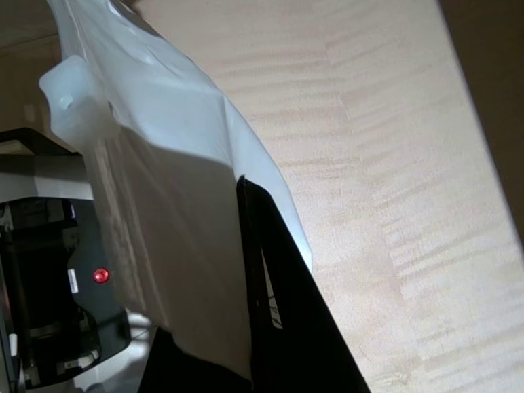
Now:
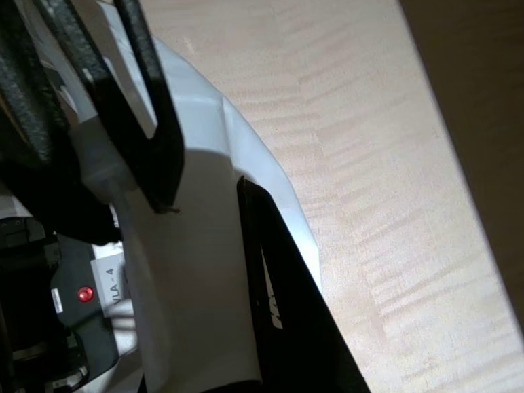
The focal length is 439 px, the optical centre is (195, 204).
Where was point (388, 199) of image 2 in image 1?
[410, 164]
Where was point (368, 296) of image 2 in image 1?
[386, 258]
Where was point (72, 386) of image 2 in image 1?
[83, 367]
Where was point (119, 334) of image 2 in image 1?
[133, 317]
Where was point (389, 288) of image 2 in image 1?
[408, 251]
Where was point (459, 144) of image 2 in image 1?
[484, 113]
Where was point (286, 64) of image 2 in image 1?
[314, 28]
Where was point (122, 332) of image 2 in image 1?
[135, 315]
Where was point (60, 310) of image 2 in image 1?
[75, 290]
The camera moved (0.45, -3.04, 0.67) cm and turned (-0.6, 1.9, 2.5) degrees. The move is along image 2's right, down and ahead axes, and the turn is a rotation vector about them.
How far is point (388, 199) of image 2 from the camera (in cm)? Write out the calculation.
In image 1: (410, 164)
Lens distortion: small
With the camera's turn undone = (410, 164) rotated by (0.6, -1.9, -2.5) degrees = (390, 151)
Shift in y = 151 - 199 = -48 px
Pixels from centre = 151 - 204 = -53 px
Depth = (focal length * move down - pixels from centre * move ahead) / shift = (439 * (-3.04) - (-53) * 0.67) / (-48) = (-1334.56 - (-35.51)) / (-48) = -1299.05 / (-48) = 27.1 cm
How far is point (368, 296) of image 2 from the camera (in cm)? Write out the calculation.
In image 1: (386, 258)
Lens distortion: small
With the camera's turn undone = (386, 258) rotated by (0.6, -1.9, -2.5) degrees = (371, 245)
Shift in y = 245 - 296 = -51 px
Pixels from centre = 245 - 204 = 41 px
Depth = (focal length * move down - pixels from centre * move ahead) / shift = (439 * (-3.04) - 41 * 0.67) / (-51) = (-1334.56 - 27.47) / (-51) = -1362.03 / (-51) = 26.7 cm
